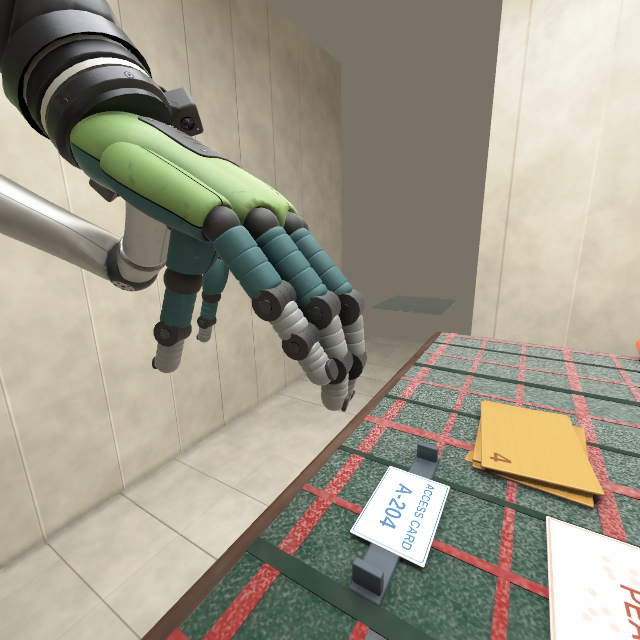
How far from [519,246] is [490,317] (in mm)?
371

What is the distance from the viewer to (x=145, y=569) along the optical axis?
115.7 cm

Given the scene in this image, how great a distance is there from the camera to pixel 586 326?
5.064 ft

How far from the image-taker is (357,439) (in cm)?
60.8

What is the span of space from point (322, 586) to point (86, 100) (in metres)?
0.440

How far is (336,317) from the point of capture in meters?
0.151

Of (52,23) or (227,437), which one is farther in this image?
(227,437)

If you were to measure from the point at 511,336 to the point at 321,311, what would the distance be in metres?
1.848

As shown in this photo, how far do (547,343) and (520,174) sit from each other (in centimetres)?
80.8

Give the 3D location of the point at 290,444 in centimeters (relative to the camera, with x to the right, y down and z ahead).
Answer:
(-16.0, 67.5, 183.0)

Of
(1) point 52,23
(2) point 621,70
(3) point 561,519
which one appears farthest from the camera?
(2) point 621,70

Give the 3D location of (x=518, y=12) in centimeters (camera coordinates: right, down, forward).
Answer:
(84.0, -130.1, 142.8)

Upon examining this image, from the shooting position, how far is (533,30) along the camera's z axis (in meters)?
1.415

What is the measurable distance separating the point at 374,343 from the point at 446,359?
2503mm

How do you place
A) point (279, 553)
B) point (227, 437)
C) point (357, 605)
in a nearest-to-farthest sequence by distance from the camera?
point (357, 605)
point (279, 553)
point (227, 437)

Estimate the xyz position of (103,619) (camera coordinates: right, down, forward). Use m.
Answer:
(-0.647, 0.895, 1.008)

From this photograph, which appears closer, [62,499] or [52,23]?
[52,23]

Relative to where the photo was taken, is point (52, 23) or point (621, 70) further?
point (621, 70)

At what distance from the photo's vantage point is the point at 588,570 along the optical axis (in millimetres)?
361

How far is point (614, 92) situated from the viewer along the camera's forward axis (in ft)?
4.367

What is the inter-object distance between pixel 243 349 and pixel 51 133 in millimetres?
1977

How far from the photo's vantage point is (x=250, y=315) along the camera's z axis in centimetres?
210.2

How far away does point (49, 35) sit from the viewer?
141 millimetres
